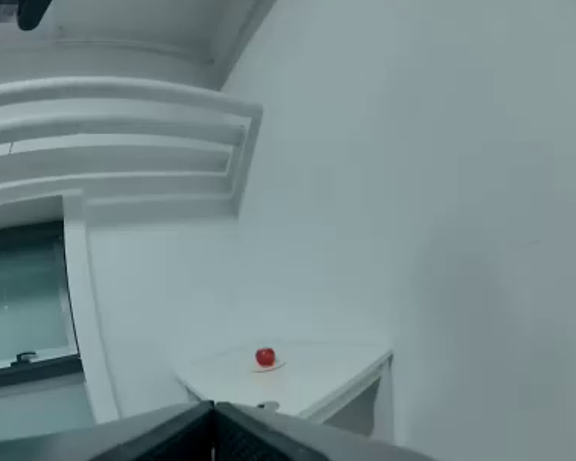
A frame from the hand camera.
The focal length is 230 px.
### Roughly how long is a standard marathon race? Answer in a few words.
About 42 kilometres

### From the camera's point of view, is the apple near (266, 356) more than 40 centimeters away?
Yep

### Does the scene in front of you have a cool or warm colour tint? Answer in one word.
Cool

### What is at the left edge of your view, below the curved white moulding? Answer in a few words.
A dark-framed window

### Is the spot at (202, 187) at less than 350 centimeters from the camera?
Yep

### How far into the scene is the spot at (368, 222), counting from the camera (centimetres)? Answer in a sentence.
The range from the camera to the spot at (368, 222) is 90.4 centimeters.

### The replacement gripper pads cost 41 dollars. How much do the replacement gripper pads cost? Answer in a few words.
41 dollars

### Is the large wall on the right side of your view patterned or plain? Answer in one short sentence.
The wall is plain, with no obvious pattern.

